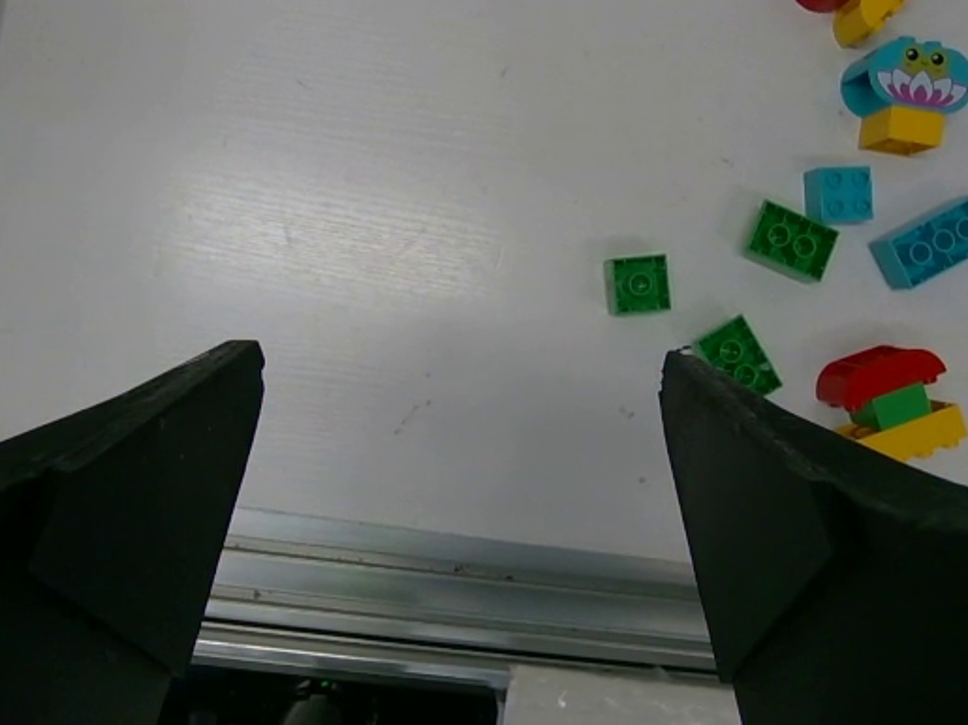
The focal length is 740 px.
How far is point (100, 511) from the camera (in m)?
0.089
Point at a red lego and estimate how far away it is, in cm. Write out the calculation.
Location: (865, 376)
Endpoints: (817, 396), (933, 353)
Size in pixels = sqrt((933 - 817)**2 + (396 - 353)**2) = 124 px
True size ~ 6.6 cm
Depth = focal length * true size / size in pixels = 740 * 6.6 / 124 = 39.4 cm
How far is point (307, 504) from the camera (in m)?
0.422
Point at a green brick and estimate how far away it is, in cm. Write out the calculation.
Location: (794, 245)
Endpoints: (755, 227), (827, 258)
Size in pixels = sqrt((827 - 755)**2 + (258 - 227)**2) = 78 px
True size ~ 4.5 cm
Depth = focal length * true size / size in pixels = 740 * 4.5 / 78 = 42.7 cm
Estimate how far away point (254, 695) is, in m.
0.406
